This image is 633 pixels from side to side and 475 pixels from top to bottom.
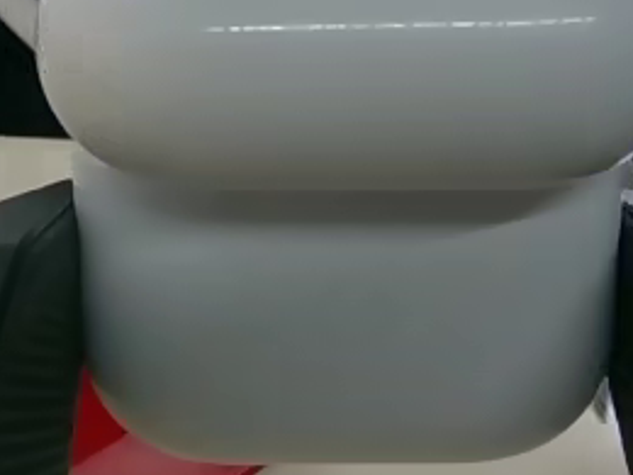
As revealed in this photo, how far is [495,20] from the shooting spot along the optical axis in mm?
74

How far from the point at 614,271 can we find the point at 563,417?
1.4cm

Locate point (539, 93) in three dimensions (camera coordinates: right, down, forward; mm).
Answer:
(17, -11, 74)

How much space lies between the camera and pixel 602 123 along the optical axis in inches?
2.99

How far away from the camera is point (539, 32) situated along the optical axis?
7.4cm

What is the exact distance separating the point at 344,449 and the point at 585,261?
0.091 ft

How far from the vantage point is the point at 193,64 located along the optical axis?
0.07 meters

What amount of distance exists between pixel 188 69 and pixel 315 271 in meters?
0.02

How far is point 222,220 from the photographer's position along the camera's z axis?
83 millimetres

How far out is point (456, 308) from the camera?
0.09 m

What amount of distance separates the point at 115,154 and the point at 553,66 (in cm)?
3.5

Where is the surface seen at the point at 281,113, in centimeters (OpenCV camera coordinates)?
(-0.3, -1.0, 7.4)

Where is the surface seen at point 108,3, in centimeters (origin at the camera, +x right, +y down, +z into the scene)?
(-1.7, -1.9, 7.5)

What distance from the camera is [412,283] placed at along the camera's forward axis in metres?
0.09

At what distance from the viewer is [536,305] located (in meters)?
0.09

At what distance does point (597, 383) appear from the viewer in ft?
0.30
